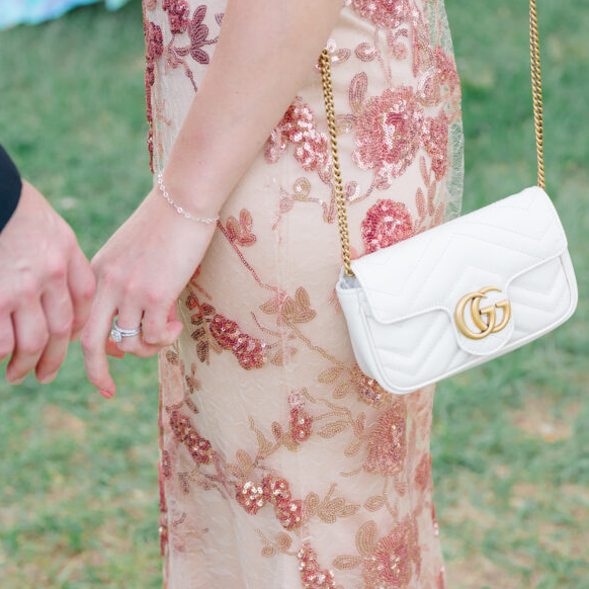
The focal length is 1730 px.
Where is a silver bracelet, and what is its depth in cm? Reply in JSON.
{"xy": [181, 207], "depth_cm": 159.7}
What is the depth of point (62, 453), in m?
2.751
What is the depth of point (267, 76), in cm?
155.1
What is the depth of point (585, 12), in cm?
449.6
